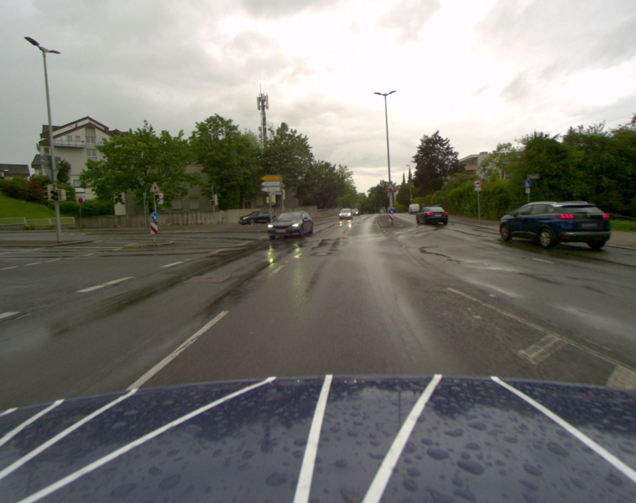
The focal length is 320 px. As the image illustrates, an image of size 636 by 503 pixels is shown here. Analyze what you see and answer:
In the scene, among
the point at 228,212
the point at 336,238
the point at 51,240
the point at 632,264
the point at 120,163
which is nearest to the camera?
the point at 632,264

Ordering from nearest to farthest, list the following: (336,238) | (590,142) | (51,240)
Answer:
1. (336,238)
2. (51,240)
3. (590,142)

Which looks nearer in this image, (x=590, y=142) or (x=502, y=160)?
(x=590, y=142)

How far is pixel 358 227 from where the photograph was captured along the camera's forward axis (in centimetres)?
2488

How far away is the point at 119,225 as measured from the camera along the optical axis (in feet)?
110

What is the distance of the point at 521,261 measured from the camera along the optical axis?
925cm

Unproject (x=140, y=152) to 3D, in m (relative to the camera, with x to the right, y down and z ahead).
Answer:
(-17.32, -9.79, 31.40)

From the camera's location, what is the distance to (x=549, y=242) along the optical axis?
10.6m

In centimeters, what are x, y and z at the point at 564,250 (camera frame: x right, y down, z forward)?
(775, -6, 989)

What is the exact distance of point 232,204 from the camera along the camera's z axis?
1606 inches

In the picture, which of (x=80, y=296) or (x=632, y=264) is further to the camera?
(x=632, y=264)

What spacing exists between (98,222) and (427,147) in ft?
174

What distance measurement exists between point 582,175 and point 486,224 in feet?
21.9

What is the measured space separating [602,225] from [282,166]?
37.6 metres

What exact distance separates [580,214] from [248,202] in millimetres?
44944

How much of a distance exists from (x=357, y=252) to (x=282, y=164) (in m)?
33.6

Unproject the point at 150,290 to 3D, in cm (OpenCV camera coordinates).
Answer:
(-376, 85, 759)

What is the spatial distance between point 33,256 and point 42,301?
31.1 ft

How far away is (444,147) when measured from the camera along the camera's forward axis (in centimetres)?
6063

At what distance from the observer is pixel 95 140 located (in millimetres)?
71693

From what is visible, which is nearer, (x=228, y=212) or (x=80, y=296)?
(x=80, y=296)

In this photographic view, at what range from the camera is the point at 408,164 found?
222 ft

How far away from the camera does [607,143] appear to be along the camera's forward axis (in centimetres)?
2119
